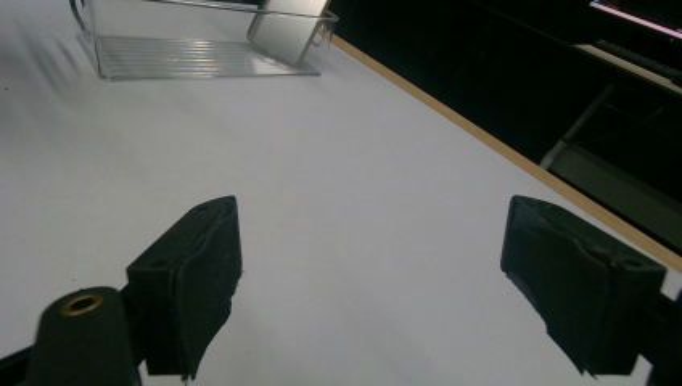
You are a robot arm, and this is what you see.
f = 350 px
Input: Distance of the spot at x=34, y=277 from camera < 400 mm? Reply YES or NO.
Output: YES
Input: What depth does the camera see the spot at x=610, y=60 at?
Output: 1092 mm
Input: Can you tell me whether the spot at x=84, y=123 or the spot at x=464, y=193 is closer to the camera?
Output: The spot at x=84, y=123
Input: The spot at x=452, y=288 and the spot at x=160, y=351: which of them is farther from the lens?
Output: The spot at x=452, y=288
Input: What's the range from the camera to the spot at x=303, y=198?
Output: 266 mm
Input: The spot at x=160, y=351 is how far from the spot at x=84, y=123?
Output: 259 mm
